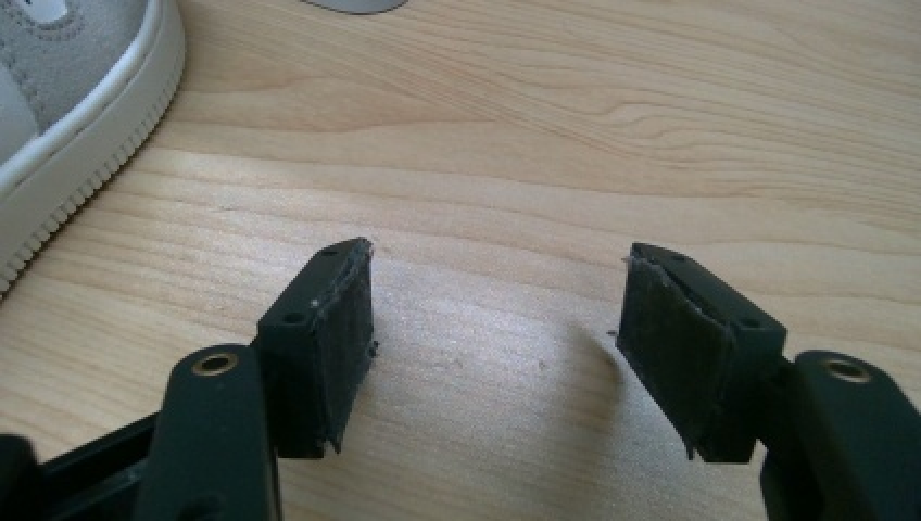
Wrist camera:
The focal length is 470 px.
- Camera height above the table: 4.0 inches
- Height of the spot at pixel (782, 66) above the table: 0.0 inches
